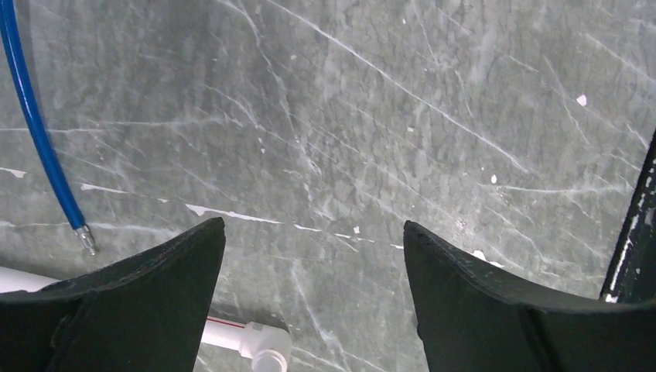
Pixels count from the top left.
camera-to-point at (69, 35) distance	32.5 cm
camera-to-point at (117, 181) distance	34.3 cm
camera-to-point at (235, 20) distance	31.6 cm
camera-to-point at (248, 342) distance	32.5 cm
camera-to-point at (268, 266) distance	34.8 cm
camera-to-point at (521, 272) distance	33.6 cm
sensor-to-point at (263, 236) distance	34.4 cm
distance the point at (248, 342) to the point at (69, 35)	34.9 cm
